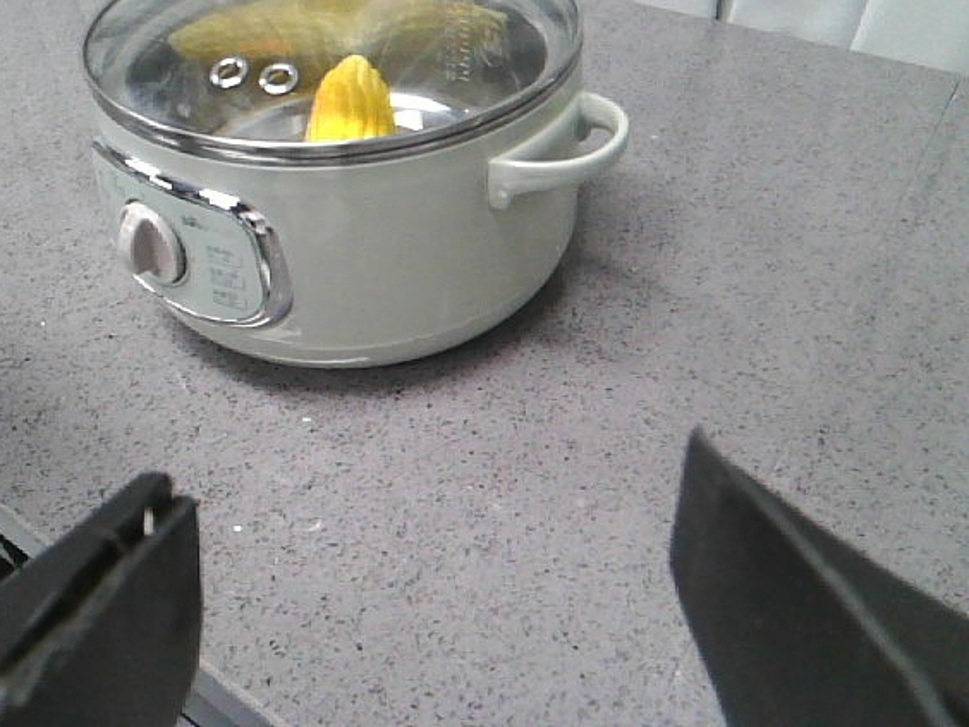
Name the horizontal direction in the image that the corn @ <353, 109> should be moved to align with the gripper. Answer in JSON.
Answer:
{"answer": "right"}
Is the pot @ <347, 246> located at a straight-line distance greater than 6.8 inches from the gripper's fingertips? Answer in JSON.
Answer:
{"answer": true}
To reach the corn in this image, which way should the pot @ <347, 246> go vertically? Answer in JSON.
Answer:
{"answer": "up"}
